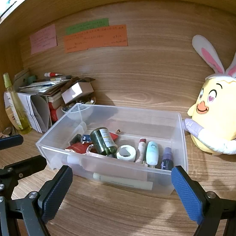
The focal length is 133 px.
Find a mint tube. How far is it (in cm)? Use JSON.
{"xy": [151, 153], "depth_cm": 25.3}
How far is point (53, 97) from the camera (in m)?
0.344
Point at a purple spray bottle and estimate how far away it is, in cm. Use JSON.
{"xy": [166, 159], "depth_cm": 23.7}
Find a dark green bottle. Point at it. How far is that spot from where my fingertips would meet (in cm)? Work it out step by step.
Where the fingertips would meet: pixel (122, 169), depth ≈ 12.9 cm
Dark green bottle: pixel (103, 141), depth ≈ 24.9 cm
Forward = object depth − fingertip depth = 24.9 − 12.9 = 12.0 cm
Right of the fingertips ≈ -3.4 cm
Down from the fingertips ≈ -2.1 cm
Distance = √(forward² + right² + down²) = √(12.0² + (-3.4)² + (-2.1)²) = 12.6 cm
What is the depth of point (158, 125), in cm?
30.1
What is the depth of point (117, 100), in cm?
40.6
